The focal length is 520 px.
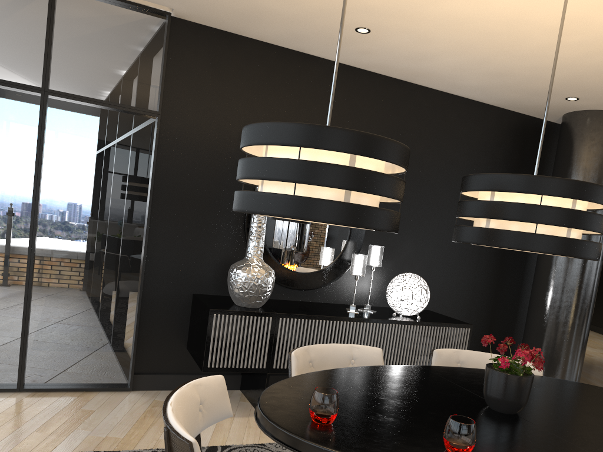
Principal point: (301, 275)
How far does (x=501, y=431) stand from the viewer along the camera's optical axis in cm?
186

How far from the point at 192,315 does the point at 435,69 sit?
2680 millimetres

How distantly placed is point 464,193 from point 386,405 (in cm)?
93

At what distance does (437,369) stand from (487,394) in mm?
555

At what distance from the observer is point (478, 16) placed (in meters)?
3.02

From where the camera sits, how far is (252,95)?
3.96 metres

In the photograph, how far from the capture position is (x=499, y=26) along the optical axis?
313 cm

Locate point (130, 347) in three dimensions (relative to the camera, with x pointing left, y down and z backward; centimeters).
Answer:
(128, 54, -388)

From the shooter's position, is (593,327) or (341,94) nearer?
(341,94)

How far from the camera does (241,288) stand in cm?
363

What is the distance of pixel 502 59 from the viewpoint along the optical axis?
12.0 ft

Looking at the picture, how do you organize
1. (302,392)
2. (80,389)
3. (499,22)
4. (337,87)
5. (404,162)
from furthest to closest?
1. (337,87)
2. (80,389)
3. (499,22)
4. (302,392)
5. (404,162)

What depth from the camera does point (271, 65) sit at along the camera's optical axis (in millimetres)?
3983

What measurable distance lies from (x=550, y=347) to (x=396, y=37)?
10.1 ft

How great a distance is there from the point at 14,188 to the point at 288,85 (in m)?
2.11

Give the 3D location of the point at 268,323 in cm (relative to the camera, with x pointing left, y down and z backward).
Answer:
(23, 33, -364)

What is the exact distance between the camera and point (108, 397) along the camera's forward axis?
3712 mm

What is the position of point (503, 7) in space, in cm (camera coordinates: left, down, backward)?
(-112, -148, -288)

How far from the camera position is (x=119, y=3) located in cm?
352

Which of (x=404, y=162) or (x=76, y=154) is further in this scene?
(x=76, y=154)

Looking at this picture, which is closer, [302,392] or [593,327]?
[302,392]

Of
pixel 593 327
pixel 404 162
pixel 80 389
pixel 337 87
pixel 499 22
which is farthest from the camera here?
pixel 593 327

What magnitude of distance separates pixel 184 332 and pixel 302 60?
2.31m
